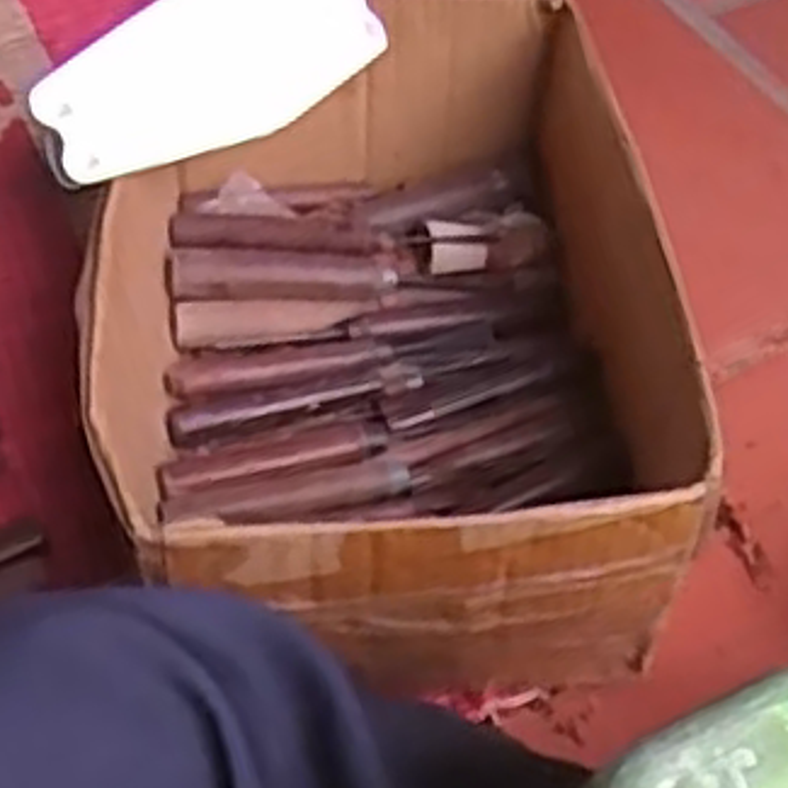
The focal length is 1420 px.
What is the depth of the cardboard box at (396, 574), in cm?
68.0
